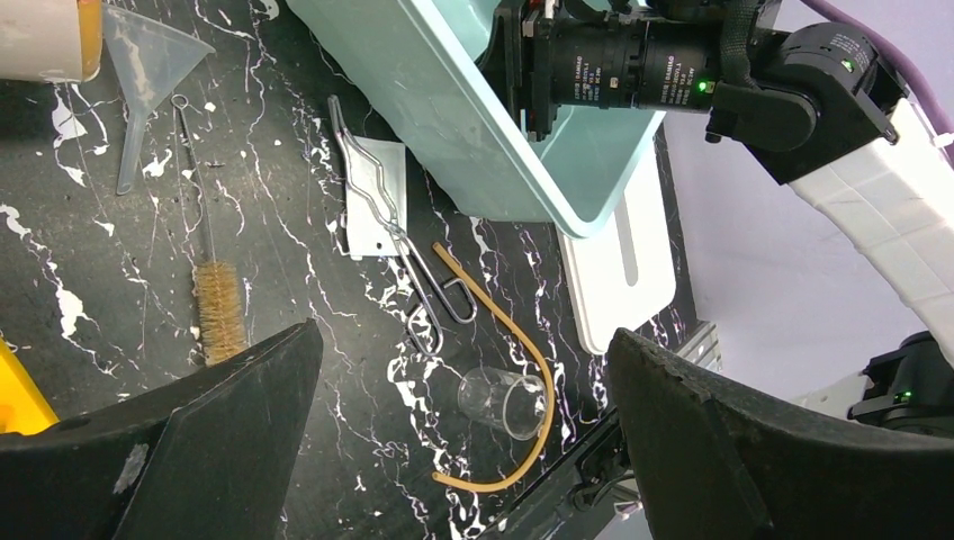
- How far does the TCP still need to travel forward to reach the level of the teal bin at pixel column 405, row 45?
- Approximately 0.221 m.
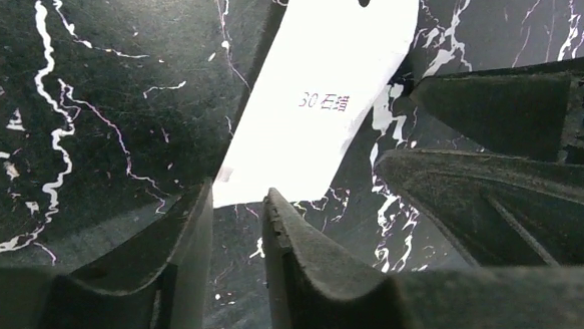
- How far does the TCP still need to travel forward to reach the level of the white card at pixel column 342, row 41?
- Approximately 0.041 m.
